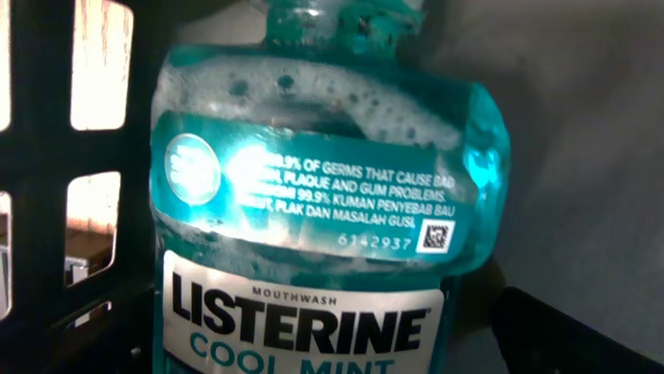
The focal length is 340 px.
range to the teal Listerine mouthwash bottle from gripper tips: 5.5 centimetres
